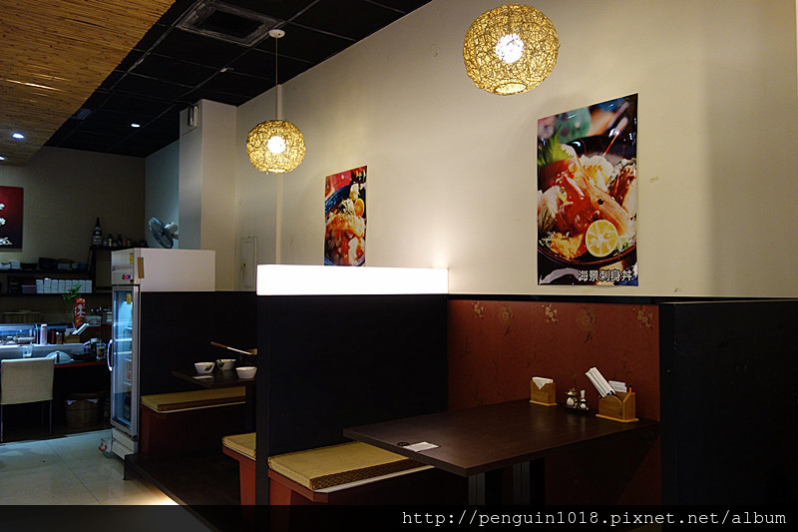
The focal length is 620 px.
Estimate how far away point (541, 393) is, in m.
3.18
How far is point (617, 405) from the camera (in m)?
2.81
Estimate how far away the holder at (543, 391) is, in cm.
321.6
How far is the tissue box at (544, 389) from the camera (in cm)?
321.6
